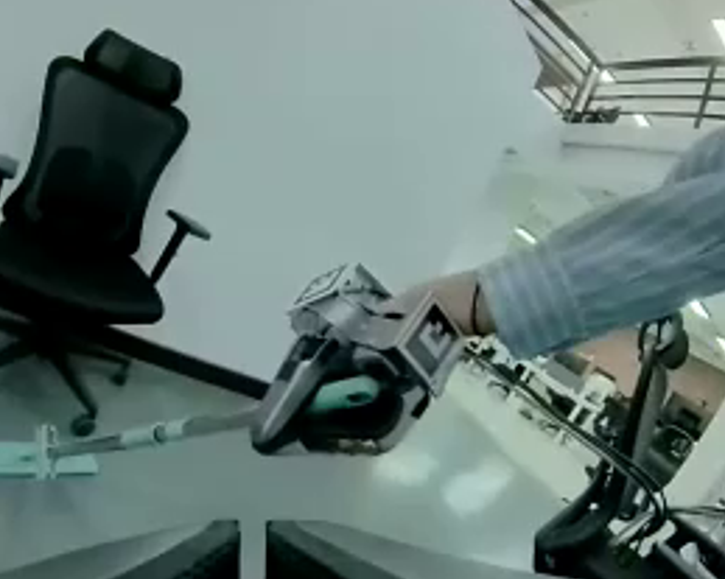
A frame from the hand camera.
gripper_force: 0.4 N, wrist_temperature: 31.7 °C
The surface at (281, 320) to the surface at (505, 197), how far, in cm?
438

Not the pixel distance, the real one: how far is the point at pixel (74, 205) from the surface at (359, 269), in cm?
128

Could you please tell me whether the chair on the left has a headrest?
Yes, the chair on the left has a headrest.

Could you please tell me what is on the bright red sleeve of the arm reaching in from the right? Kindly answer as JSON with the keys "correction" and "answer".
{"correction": "The sleeve is not bright red; it is a light blue-grey.", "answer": "The sleeve has a striped pattern."}

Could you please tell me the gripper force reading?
The gripper force reading is 0.4 N.

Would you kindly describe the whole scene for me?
The view shows an indoor space with a plain pale wall and a black chair on the left. In the middle, a hand reaching in from the right holds a device with patterned cubes on it, near a long pole with a pale green head. On the right there are cluttered work surfaces, cables and a metal railing higher up.

